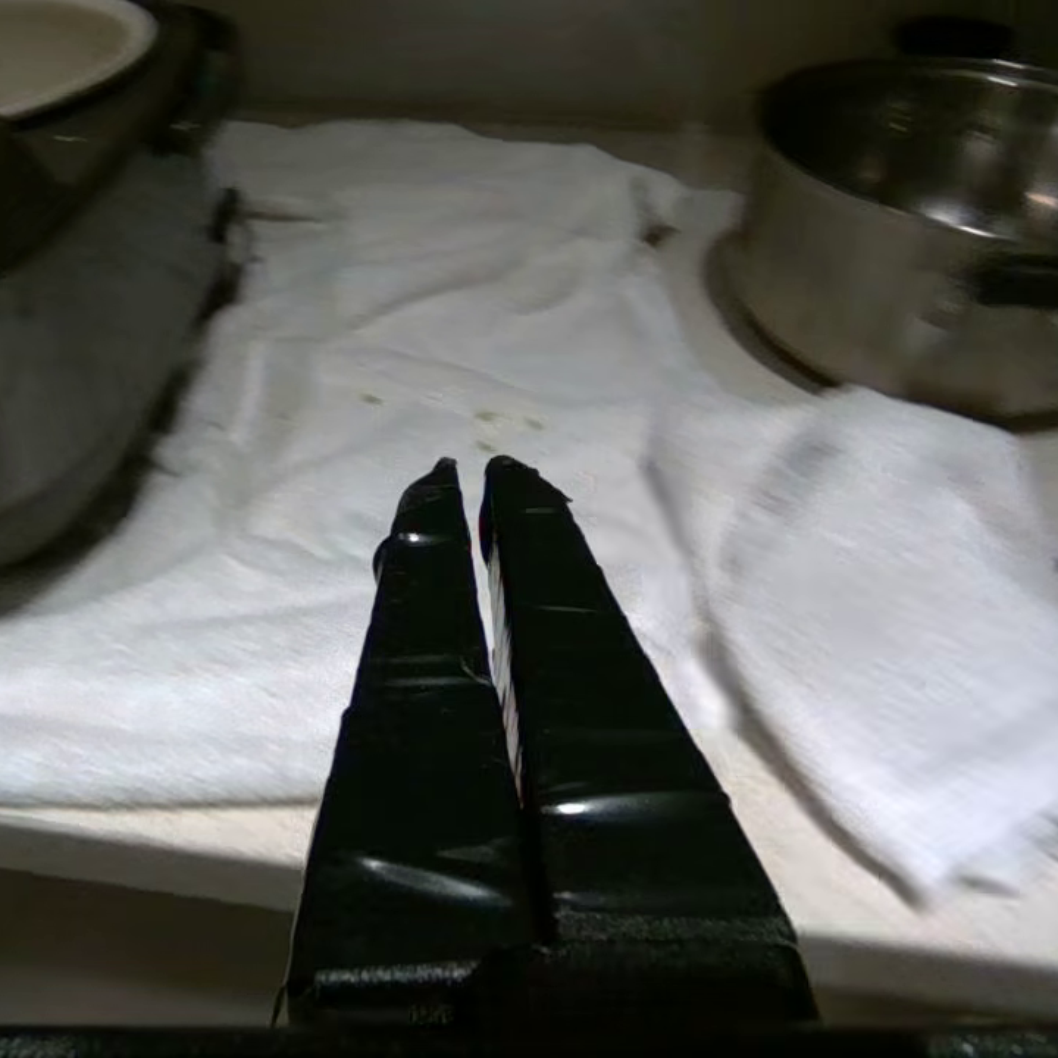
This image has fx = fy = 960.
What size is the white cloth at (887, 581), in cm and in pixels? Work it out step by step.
Actual size: about 20.3 cm
Edges: (782, 408), (1050, 847)
Size in pixels = sqrt((1050 - 782)^2 + (847 - 408)^2) = 514 px
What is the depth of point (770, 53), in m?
0.682
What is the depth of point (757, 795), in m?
0.354
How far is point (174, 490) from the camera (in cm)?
45.8
